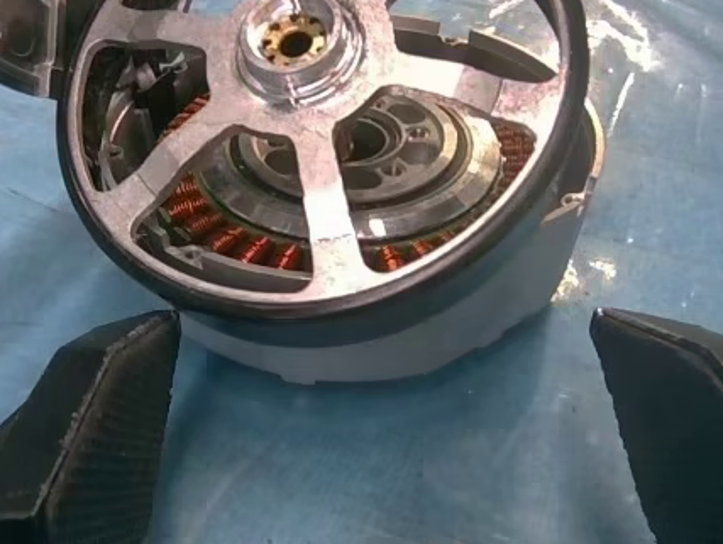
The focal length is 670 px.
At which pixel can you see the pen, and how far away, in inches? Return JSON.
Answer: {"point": null, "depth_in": null}
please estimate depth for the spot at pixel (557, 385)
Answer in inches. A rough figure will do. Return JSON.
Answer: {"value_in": 5}
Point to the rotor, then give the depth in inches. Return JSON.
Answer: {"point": [295, 46], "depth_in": 4}
